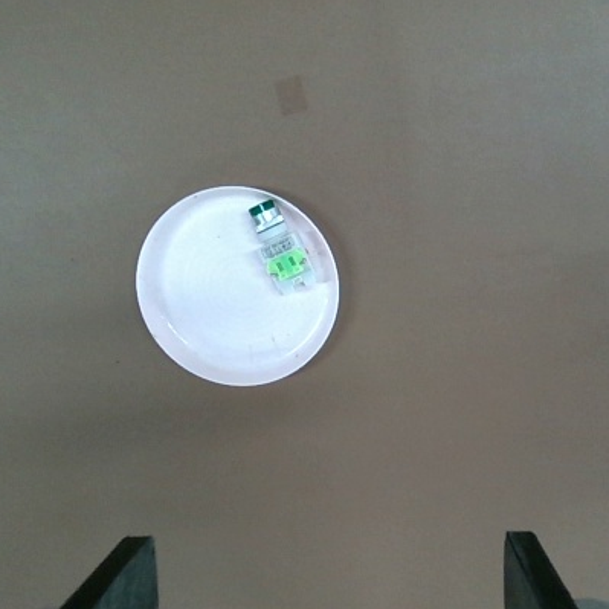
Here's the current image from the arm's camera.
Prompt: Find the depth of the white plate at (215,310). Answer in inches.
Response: ~22.1 inches

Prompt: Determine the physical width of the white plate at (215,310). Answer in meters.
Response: ~0.185 meters

